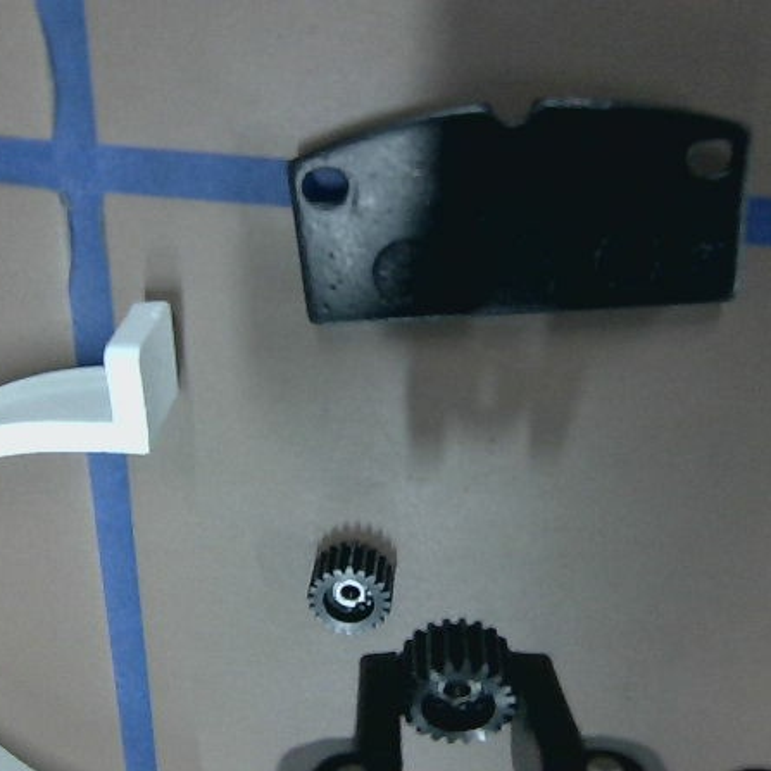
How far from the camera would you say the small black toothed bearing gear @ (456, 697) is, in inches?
It's 6.0 in away.
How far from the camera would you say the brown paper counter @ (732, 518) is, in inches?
It's 7.7 in away.
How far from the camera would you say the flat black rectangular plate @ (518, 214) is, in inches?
It's 6.2 in away.
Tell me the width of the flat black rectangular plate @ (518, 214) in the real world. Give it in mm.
36 mm or so.
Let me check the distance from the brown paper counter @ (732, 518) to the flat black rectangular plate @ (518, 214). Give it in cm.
It comes to 9.5 cm.
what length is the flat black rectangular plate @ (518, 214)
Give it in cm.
It's about 8.7 cm long.
